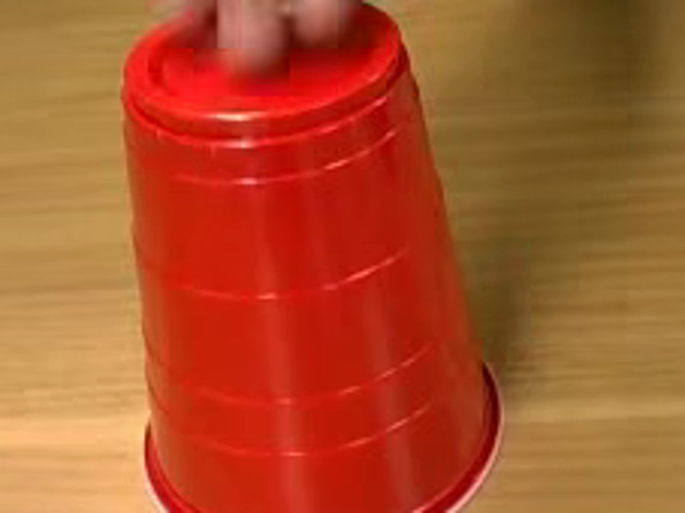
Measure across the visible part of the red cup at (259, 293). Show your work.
Physical size ≈ 7.2 cm
Edge pixels: (144, 303), (457, 277)
Size in the image = √((457 − 144)² + (303 − 277)²) = 314 px
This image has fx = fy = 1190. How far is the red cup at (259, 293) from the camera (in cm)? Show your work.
Depth = focal length × physical size / size in the image = 1190 × 7.2 / 314 = 27.3 cm
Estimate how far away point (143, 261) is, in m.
0.26
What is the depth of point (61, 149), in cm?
45.2
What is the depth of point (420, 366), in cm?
27.5
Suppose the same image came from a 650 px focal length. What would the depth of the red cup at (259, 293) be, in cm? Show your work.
Depth = focal length × physical size / size in the image = 650 × 7.2 / 314 = 14.9 cm
